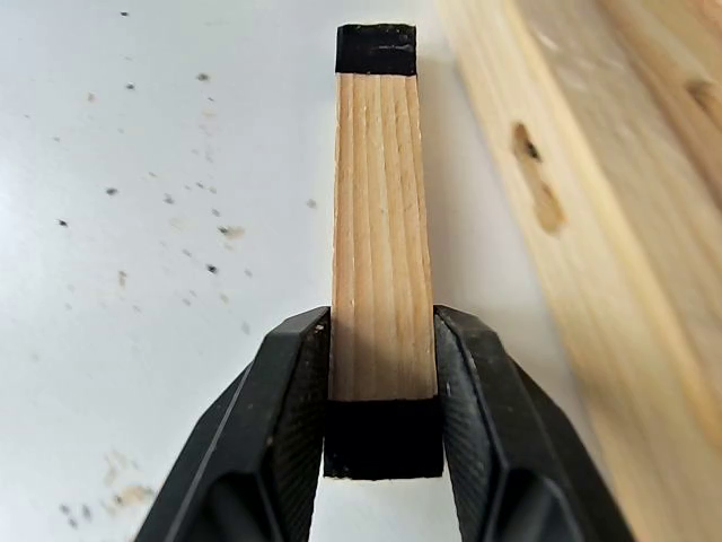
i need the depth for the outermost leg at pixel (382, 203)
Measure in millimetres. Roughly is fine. around 103 mm
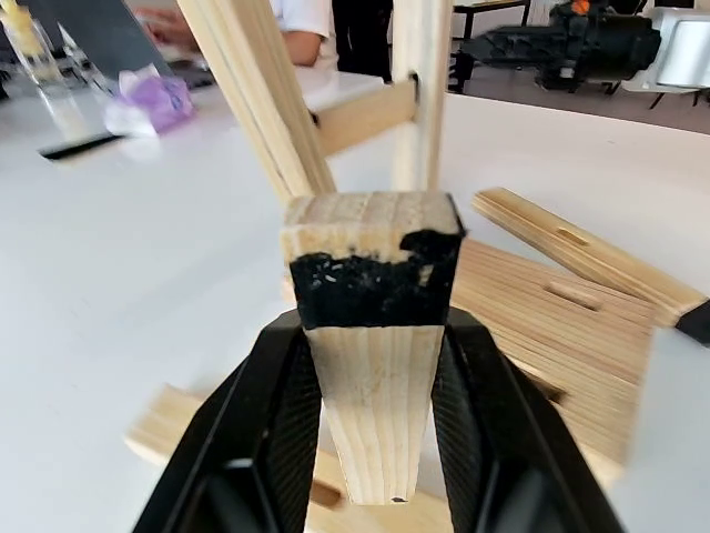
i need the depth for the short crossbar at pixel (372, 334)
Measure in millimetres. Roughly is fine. around 69 mm
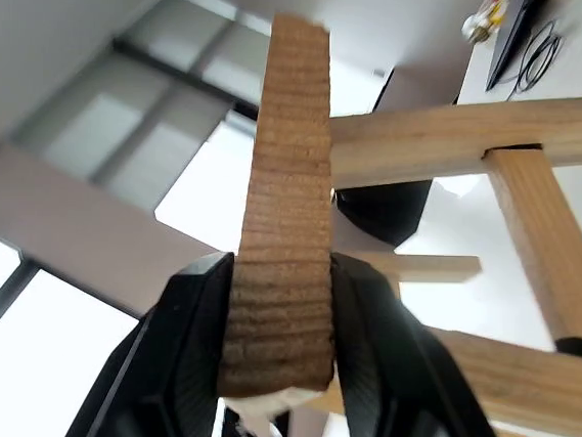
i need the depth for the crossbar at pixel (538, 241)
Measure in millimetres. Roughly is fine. around 117 mm
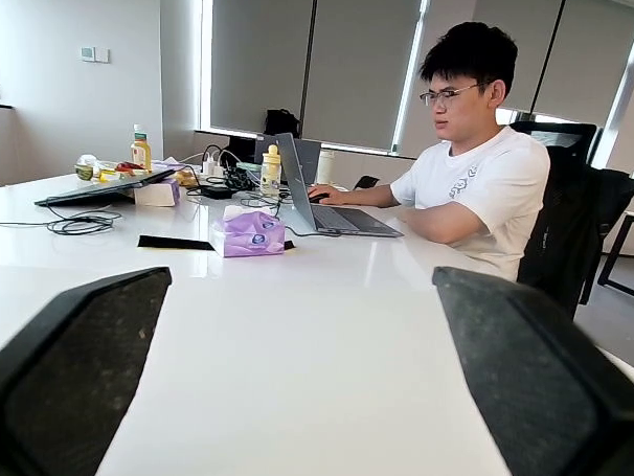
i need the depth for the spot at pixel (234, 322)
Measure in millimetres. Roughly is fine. around 359 mm
